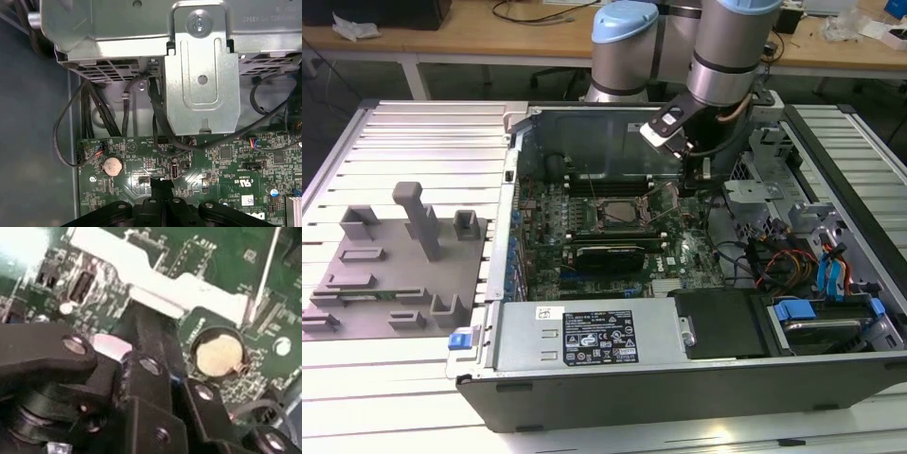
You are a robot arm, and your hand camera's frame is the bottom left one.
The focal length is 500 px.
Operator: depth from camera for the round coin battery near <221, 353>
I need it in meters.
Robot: 0.210 meters
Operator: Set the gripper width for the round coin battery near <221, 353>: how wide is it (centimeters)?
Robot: 2.1 centimeters
